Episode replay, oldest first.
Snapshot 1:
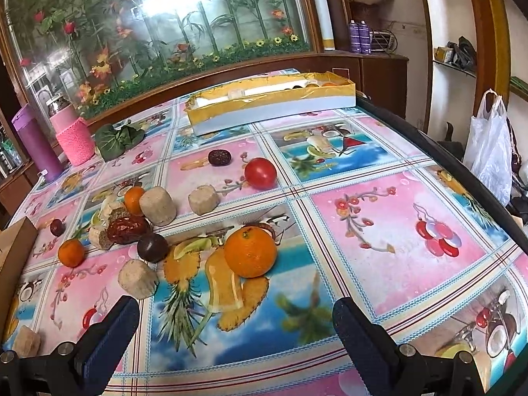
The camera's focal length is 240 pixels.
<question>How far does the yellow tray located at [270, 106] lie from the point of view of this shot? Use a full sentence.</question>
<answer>The depth at the yellow tray located at [270, 106] is 33.7 cm.</answer>
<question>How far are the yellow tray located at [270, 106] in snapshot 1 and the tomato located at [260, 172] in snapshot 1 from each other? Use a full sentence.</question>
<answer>The 3D distance between the yellow tray located at [270, 106] in snapshot 1 and the tomato located at [260, 172] in snapshot 1 comes to 18.4 cm.</answer>
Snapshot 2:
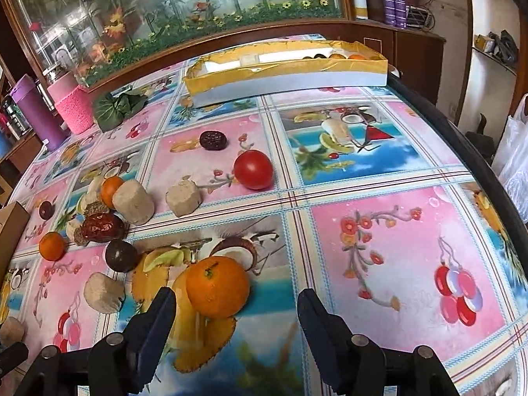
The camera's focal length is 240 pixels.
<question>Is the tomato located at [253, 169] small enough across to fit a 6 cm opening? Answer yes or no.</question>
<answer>yes</answer>
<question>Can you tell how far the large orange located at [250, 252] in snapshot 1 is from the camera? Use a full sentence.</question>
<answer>The depth of the large orange located at [250, 252] in snapshot 1 is 15.2 cm.</answer>
